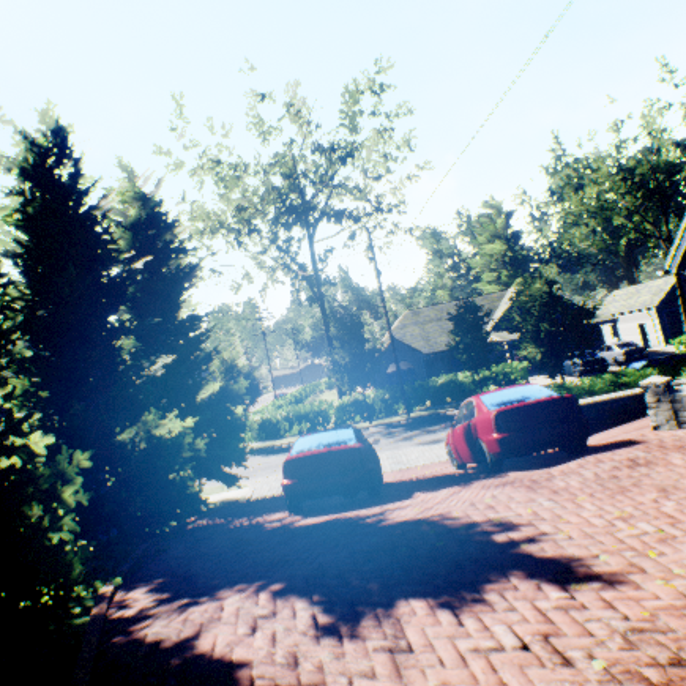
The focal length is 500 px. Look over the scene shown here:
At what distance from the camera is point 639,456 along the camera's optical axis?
326 inches

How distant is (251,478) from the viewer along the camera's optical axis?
22054 millimetres

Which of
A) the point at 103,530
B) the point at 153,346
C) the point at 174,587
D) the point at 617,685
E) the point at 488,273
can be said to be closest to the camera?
the point at 617,685

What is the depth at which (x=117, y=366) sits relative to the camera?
37.5 ft

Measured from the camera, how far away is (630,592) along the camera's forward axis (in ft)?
14.7

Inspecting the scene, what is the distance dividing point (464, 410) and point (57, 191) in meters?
10.5

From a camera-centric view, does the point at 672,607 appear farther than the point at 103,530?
No

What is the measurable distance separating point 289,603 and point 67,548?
13.9ft

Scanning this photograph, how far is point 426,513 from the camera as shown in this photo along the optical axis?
7825mm

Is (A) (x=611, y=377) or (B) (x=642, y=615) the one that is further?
(A) (x=611, y=377)

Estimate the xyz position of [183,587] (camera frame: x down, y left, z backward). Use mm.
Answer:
(3302, 2177, -6995)

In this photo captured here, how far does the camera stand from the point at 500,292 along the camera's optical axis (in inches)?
1941

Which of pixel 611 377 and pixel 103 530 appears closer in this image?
pixel 103 530

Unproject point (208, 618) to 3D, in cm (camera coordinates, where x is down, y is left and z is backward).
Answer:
(294, 145, -555)

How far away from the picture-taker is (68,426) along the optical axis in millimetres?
10428

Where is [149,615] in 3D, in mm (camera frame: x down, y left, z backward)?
(3216, 2310, -6107)

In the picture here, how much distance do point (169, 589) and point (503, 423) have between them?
620 cm

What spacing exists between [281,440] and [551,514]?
26640 mm

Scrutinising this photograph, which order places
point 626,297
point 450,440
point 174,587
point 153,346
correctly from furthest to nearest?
point 626,297 > point 153,346 > point 450,440 > point 174,587

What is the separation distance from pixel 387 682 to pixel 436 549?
240 cm

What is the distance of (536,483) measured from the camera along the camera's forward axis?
7.98 meters

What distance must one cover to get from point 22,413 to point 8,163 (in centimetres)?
720

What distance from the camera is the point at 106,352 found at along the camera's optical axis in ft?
36.7
